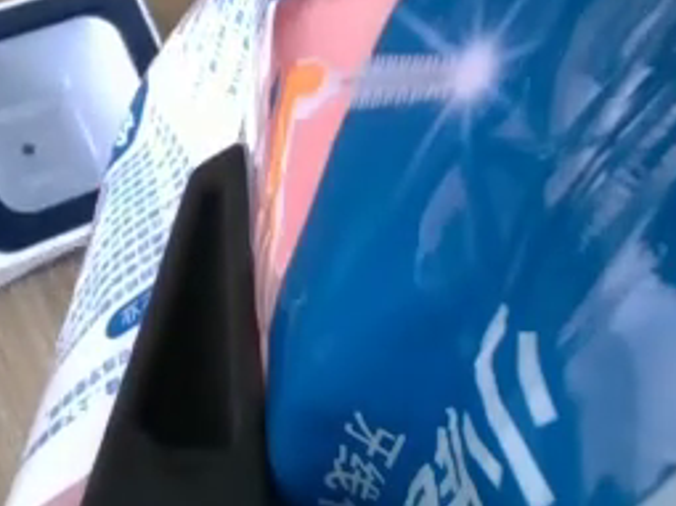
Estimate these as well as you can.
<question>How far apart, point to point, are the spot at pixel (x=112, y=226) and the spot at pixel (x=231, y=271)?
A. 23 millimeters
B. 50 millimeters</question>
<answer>B. 50 millimeters</answer>
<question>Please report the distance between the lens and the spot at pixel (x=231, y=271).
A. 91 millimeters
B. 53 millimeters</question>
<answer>A. 91 millimeters</answer>
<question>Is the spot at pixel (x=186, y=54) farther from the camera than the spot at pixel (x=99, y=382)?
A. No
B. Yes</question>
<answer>B. Yes</answer>
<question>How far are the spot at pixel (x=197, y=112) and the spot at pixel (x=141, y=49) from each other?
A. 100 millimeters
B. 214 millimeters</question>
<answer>B. 214 millimeters</answer>
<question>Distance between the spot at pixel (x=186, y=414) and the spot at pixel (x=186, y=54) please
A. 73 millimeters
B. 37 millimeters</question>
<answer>A. 73 millimeters</answer>
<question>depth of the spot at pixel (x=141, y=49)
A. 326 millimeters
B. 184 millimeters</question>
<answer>A. 326 millimeters</answer>
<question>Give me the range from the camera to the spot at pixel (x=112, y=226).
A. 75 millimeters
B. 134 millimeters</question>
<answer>B. 134 millimeters</answer>
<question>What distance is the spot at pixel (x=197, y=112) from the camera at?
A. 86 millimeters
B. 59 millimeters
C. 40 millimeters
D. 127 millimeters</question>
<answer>D. 127 millimeters</answer>
